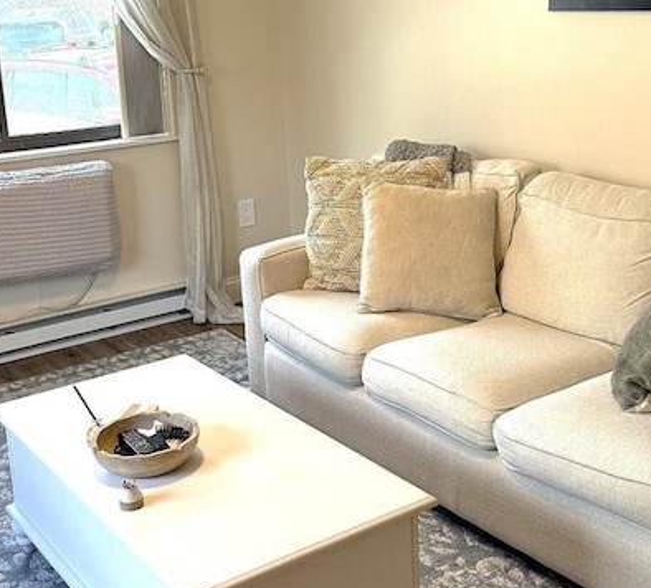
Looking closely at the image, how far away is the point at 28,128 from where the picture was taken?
171 inches

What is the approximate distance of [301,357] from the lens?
3352mm

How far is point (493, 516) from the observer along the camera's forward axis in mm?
2692

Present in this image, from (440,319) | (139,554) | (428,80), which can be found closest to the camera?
(139,554)

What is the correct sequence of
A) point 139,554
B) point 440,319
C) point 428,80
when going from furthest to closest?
point 428,80
point 440,319
point 139,554

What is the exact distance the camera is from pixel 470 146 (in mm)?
3976

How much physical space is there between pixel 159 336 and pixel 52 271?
0.56m

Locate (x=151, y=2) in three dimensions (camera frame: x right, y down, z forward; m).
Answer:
(-0.75, -1.26, 4.36)

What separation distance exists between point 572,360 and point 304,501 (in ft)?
3.33

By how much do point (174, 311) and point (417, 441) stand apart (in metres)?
2.19

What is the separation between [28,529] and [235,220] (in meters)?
2.40

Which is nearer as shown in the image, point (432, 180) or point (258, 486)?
point (258, 486)

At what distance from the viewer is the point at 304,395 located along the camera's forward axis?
11.1 ft

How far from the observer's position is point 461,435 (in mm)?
2677

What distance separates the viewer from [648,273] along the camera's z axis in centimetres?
289

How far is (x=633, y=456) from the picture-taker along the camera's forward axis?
7.40 ft

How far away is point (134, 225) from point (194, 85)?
690 millimetres

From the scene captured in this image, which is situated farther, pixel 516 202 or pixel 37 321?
pixel 37 321

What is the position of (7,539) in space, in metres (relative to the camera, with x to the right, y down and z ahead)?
(-0.91, 0.70, 2.92)

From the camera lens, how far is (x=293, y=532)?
2068mm

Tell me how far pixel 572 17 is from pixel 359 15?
1179mm

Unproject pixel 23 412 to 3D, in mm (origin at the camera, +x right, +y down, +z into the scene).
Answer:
(-812, 318, 2746)

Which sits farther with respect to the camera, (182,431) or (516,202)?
(516,202)
